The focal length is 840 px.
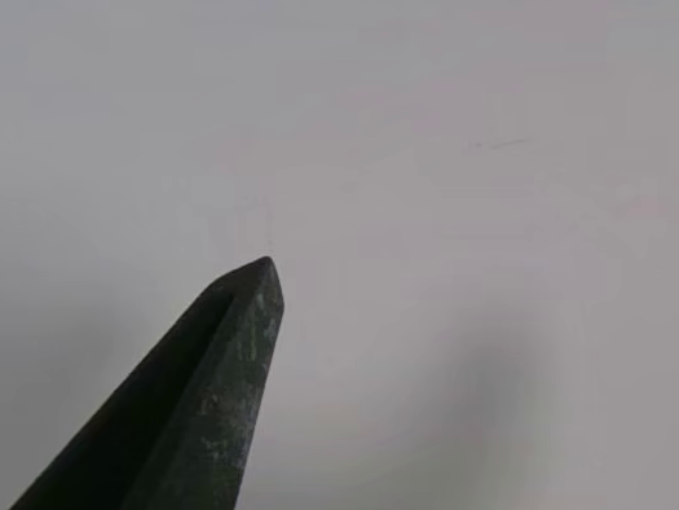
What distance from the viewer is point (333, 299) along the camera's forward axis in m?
0.23

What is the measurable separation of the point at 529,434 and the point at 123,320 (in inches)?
4.29

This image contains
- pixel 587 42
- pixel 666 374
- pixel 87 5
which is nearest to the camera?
pixel 666 374

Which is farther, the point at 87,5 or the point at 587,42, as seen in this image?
the point at 87,5

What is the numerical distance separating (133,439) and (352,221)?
148 millimetres

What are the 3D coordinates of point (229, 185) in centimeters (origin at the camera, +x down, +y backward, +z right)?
(-1.9, -24.4, -2.9)

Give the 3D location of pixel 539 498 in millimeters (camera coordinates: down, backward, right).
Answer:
(61, -199, 49)

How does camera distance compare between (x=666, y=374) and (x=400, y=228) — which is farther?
(x=400, y=228)

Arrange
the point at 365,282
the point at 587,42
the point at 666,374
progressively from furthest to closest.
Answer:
the point at 587,42, the point at 365,282, the point at 666,374

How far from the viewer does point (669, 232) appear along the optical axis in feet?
0.73

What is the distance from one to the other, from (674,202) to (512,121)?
2.06 inches

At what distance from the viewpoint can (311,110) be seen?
25.0cm

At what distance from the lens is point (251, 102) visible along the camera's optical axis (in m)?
0.25

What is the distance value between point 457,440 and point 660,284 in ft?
0.23

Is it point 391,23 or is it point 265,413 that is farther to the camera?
point 391,23

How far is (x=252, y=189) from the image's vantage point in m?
0.24

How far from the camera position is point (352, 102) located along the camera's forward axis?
24.9 cm

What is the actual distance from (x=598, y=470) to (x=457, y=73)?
0.12m

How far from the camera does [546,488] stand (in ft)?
0.65

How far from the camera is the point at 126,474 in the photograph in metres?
0.09

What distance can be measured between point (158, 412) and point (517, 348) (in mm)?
136

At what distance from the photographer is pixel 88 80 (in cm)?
26.2

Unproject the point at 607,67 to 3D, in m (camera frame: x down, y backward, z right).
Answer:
(-0.056, -0.244, 0.080)
